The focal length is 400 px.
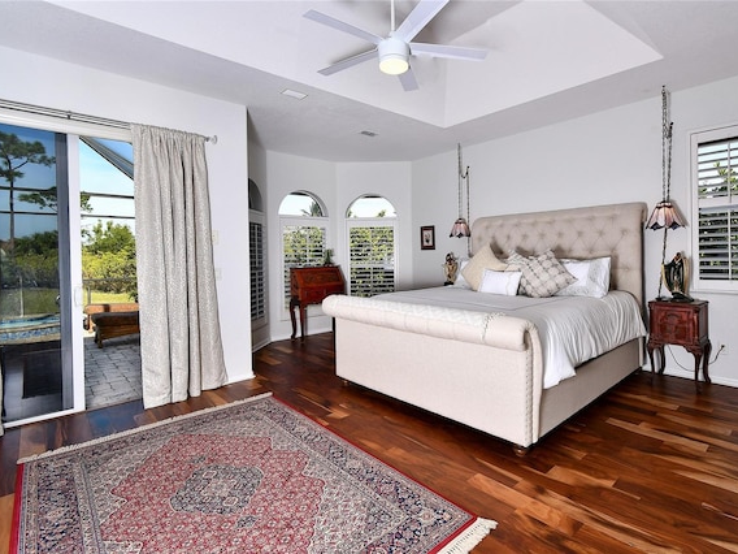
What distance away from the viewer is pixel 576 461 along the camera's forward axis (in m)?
2.34

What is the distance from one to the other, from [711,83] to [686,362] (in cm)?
261

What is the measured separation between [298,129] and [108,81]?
1975 millimetres

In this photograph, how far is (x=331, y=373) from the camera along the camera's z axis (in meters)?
4.23

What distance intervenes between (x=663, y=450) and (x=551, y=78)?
10.5 feet

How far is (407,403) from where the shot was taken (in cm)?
332

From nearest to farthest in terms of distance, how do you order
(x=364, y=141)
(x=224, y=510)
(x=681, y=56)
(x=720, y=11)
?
(x=224, y=510), (x=720, y=11), (x=681, y=56), (x=364, y=141)

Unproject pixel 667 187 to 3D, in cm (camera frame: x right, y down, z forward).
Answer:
(293, -87, 383)

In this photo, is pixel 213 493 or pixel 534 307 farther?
pixel 534 307

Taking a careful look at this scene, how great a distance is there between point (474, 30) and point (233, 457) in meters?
4.12

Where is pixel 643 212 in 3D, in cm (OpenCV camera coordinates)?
(277, -65, 395)

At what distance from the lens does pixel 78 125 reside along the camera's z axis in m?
3.15

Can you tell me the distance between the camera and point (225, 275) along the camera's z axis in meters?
4.00

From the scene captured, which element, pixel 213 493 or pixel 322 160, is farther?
pixel 322 160

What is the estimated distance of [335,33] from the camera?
3.36m

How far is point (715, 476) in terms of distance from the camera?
213 cm

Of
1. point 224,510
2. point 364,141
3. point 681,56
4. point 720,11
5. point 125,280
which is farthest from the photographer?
point 364,141

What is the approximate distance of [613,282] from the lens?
4073mm

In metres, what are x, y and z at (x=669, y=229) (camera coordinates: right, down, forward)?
(2.96, -0.47, 3.83)

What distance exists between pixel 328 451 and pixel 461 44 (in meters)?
3.81

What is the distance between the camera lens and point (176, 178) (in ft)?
11.7

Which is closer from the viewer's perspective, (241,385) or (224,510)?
(224,510)

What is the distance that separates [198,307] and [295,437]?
5.33 feet
